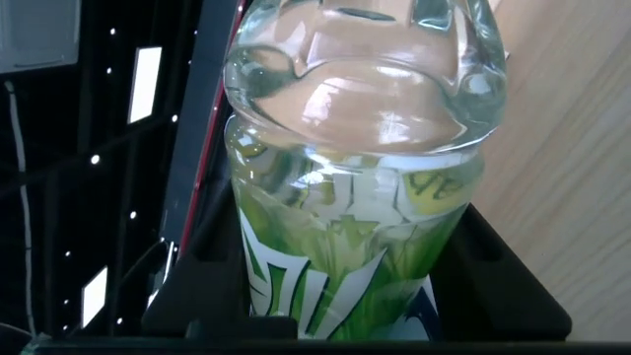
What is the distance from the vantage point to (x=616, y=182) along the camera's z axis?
0.17 metres

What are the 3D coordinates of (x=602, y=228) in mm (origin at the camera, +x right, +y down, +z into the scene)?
(149, 26, 164)

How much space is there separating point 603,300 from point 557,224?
54 mm

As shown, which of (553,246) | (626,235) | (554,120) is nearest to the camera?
(626,235)

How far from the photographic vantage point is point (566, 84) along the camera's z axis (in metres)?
0.24

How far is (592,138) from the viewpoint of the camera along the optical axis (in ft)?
0.64

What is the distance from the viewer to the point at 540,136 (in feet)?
0.80

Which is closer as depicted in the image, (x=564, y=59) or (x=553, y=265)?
(x=553, y=265)

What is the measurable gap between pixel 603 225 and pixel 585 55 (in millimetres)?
141

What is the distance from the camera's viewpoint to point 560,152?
0.707 ft

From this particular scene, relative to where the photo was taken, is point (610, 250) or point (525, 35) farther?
point (525, 35)

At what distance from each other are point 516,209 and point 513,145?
2.74 inches

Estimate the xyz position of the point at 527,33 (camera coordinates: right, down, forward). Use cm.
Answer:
(22.1, -14.8, 32.7)

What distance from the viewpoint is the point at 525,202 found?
22.9cm

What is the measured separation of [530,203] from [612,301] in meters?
0.09

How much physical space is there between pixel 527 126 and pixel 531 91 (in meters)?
0.04

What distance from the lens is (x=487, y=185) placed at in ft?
0.95

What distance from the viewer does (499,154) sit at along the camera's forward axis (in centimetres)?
29.2

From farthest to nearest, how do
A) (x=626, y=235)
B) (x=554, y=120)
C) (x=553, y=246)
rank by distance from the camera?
1. (x=554, y=120)
2. (x=553, y=246)
3. (x=626, y=235)

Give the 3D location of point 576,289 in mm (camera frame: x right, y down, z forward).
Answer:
(136, 58, 164)

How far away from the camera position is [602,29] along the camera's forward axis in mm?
226

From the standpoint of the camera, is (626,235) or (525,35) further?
(525,35)
